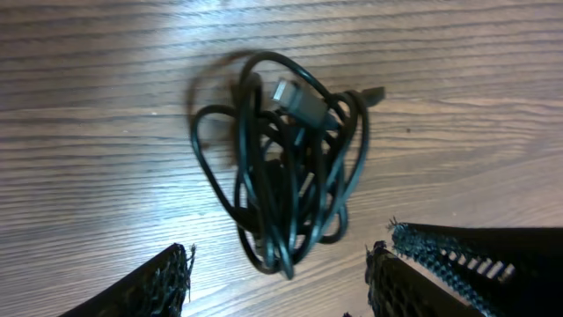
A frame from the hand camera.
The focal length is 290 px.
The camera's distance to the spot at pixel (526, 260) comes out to 5.1 inches.
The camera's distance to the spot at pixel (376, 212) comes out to 11.2 inches.
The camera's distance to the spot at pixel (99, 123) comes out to 6.3 inches.
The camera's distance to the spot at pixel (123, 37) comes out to 5.7 inches.
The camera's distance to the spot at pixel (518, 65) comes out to 10.4 inches.
